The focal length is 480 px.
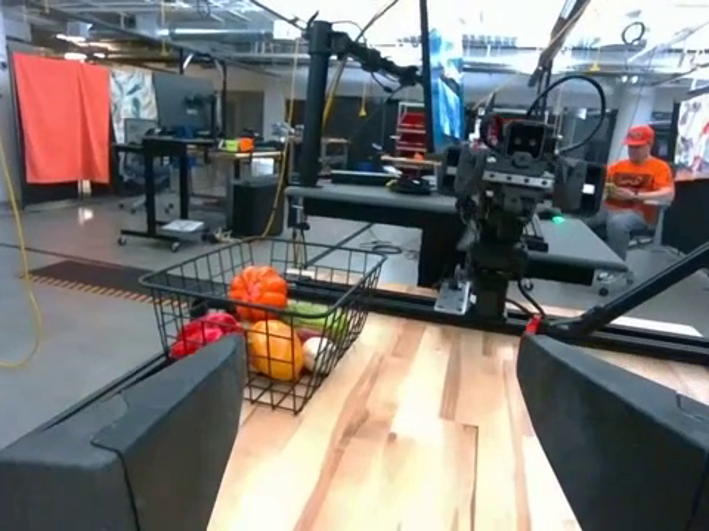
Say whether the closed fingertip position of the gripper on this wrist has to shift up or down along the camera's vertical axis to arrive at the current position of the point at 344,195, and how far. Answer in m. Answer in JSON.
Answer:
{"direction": "up", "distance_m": 0.189}

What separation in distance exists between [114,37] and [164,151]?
8.630 feet

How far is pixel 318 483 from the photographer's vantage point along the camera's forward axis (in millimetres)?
407

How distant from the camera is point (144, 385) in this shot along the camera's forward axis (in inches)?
3.04

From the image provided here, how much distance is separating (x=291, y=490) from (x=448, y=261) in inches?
30.99

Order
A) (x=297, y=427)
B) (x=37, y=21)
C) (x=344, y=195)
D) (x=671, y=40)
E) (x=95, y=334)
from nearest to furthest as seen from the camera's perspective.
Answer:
(x=297, y=427) < (x=344, y=195) < (x=95, y=334) < (x=671, y=40) < (x=37, y=21)

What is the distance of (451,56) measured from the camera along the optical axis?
1.140 meters

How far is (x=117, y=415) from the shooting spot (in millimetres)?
67

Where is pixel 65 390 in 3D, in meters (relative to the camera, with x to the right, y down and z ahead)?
(-1.253, 0.541, 2.017)

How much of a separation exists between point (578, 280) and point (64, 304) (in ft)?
9.718

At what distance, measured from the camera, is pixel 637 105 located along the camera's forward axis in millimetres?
4668

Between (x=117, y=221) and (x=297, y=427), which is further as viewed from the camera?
(x=117, y=221)

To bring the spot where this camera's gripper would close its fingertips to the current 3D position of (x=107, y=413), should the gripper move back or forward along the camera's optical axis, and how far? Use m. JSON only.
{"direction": "back", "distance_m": 0.043}

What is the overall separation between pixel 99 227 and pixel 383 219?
4.539 metres

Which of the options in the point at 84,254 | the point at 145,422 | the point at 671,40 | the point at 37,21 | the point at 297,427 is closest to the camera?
the point at 145,422

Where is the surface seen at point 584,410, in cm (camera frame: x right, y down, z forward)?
(3.9, 2.5, 8.3)

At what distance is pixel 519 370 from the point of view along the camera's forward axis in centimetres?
10.9

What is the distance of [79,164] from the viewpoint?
5.614 meters

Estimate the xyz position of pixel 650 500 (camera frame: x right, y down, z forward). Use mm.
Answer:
(42, 34, 68)

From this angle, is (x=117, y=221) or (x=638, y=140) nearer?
(x=638, y=140)

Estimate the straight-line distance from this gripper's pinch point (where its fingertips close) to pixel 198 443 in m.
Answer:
0.046

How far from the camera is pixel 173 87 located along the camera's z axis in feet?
12.906

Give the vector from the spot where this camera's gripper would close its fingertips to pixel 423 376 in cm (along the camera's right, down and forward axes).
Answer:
(7.9, 12.0, 49.3)

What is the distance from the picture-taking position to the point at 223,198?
211.91 inches

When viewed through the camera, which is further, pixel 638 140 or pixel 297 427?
pixel 638 140

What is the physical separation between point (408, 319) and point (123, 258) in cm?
367.2

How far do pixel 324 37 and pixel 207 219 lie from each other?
13.114 feet
